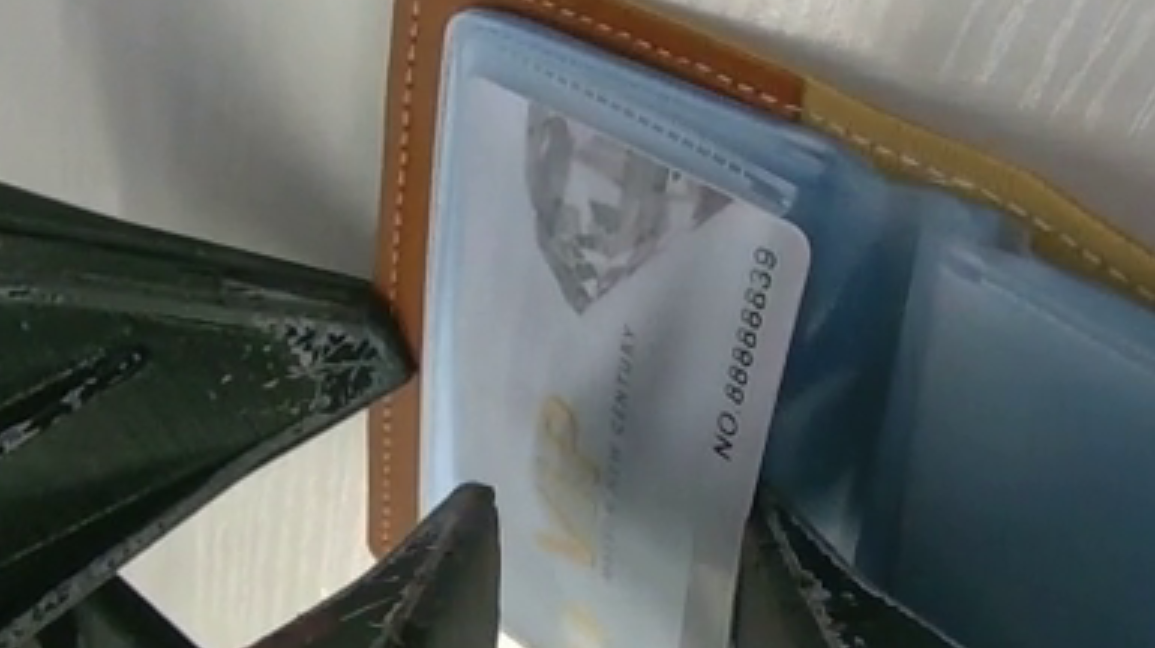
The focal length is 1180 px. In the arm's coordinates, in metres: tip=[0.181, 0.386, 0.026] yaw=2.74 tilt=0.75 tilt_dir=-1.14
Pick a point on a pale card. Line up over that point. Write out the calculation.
Pale card: at (646, 364)
Where the gripper would land: (615, 505)
Gap right in the image ≈ 0.006 m
Gap up in the image ≈ 0.021 m
Image right, in the arm's axes = (cos(yaw), sin(yaw)) = (cos(2.74), sin(2.74)) = (-0.920, 0.391)
Image up, in the arm's axes = (-sin(yaw), cos(yaw)) = (-0.391, -0.920)
Move = gap right × image right + gap up × image up = 0.006 × (-0.920, 0.391) + 0.021 × (-0.391, -0.920) = (-0.014, -0.017) m
New position = tip + move = (0.181, 0.386) + (-0.014, -0.017) = (0.167, 0.369) m
Length of the move = √((-0.014)² + (-0.017)²) = 0.022 m
Already lined up (within 0.02 m)? 0.022 ≥ 0.02, so no
